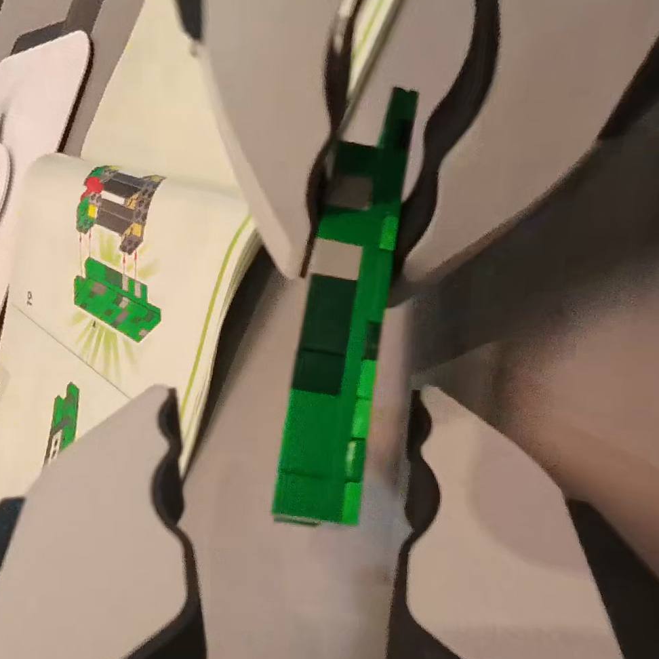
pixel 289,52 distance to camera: 9.8cm.
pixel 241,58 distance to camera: 10.0cm.
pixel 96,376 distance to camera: 23.1cm.
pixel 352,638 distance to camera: 13.3cm.
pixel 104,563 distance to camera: 7.2cm.
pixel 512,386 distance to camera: 13.6cm.
